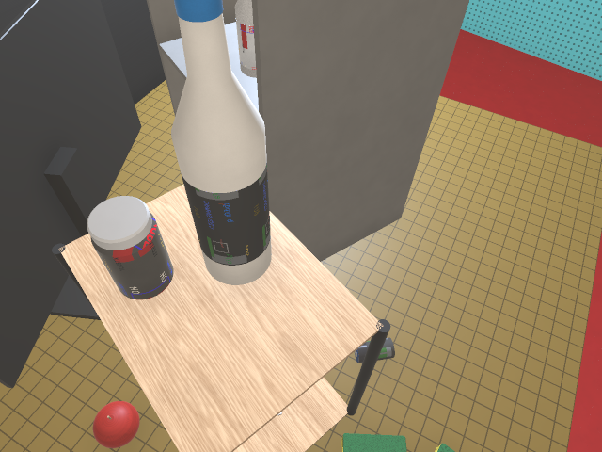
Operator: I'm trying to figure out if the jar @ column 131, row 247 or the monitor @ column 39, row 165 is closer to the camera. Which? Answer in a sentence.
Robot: The jar is the nearer one.
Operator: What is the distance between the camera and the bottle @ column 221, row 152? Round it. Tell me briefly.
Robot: 34 centimeters.
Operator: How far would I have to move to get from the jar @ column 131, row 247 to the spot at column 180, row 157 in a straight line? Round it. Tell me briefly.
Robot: 11 centimeters
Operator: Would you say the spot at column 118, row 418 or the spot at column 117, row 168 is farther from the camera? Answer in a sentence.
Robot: I'd go with the spot at column 117, row 168.
